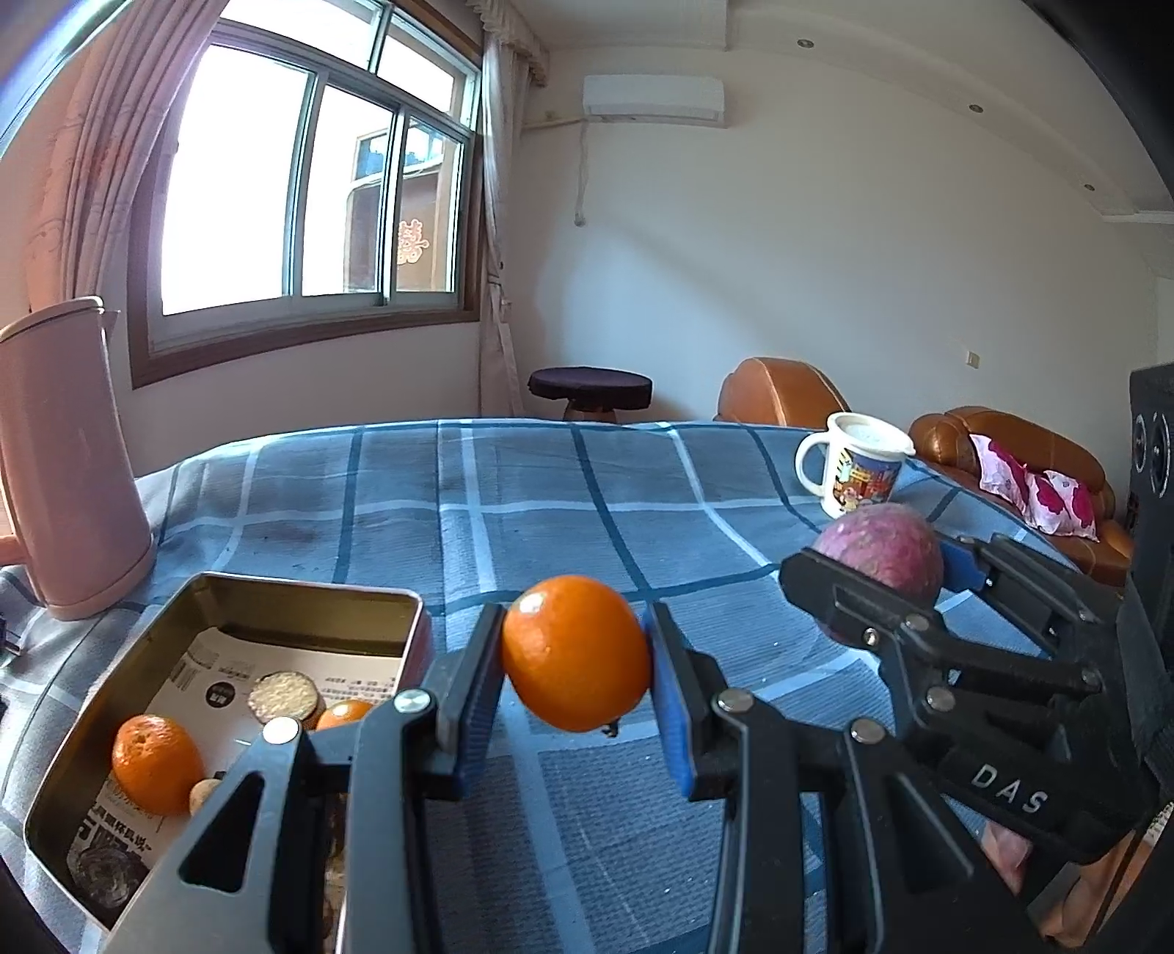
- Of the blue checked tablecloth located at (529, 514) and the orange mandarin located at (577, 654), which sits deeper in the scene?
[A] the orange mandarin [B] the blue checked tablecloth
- B
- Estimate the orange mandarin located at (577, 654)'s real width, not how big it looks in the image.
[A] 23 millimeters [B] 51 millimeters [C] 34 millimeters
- C
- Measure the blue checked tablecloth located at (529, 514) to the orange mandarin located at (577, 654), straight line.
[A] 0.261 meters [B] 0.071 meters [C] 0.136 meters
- A
